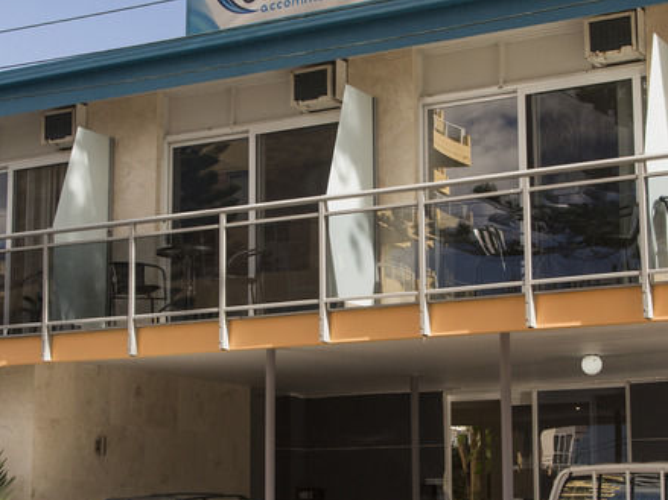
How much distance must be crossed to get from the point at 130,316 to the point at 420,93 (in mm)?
4528

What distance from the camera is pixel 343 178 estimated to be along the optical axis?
15466 millimetres

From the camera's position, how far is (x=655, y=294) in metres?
11.6

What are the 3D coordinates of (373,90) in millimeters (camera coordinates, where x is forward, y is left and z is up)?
(16386, -486, 1958)

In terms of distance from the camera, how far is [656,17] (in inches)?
584

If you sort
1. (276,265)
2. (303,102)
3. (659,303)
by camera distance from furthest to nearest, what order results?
(303,102), (276,265), (659,303)

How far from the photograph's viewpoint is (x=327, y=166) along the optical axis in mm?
16678

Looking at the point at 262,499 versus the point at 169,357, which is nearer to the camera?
the point at 169,357

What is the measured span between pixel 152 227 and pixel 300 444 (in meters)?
3.87

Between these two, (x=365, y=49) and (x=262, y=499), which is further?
(x=262, y=499)

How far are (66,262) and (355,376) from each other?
3.86 m

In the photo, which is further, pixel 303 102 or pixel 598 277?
pixel 303 102

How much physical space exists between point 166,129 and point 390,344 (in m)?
5.93

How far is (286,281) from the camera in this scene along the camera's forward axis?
44.9 feet

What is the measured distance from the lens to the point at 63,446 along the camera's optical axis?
52.1 feet

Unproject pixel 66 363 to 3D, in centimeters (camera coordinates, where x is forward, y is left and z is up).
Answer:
(1582, 318, -136)

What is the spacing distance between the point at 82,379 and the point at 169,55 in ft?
13.8

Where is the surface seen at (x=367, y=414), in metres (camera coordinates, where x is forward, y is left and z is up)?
(18.64, -0.47, -2.31)

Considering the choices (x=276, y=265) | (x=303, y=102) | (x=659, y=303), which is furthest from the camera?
(x=303, y=102)

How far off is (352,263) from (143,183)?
519cm

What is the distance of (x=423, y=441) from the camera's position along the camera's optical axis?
59.9ft

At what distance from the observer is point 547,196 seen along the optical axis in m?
12.3

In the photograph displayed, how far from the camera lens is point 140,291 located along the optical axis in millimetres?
14535
